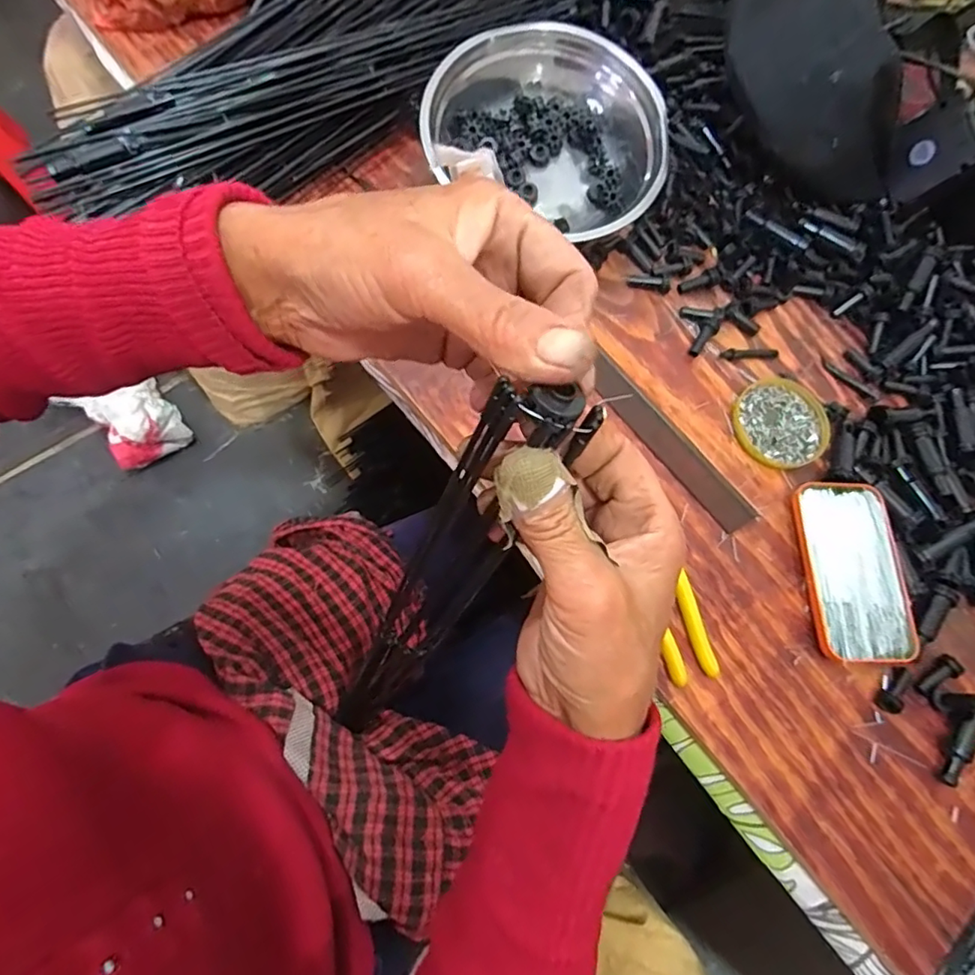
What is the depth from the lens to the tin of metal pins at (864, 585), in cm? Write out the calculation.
Edge pixels: (833, 482), (873, 663)
Real span across the line of sight ≈ 15.1 cm
Span in the image = √((873 − 833)² + (663 − 482)²) = 185 px
Focal length ≈ 570 px
Distance = focal length × real span ÷ span in the image = 570 × 15.1 ÷ 185 = 46.5 cm
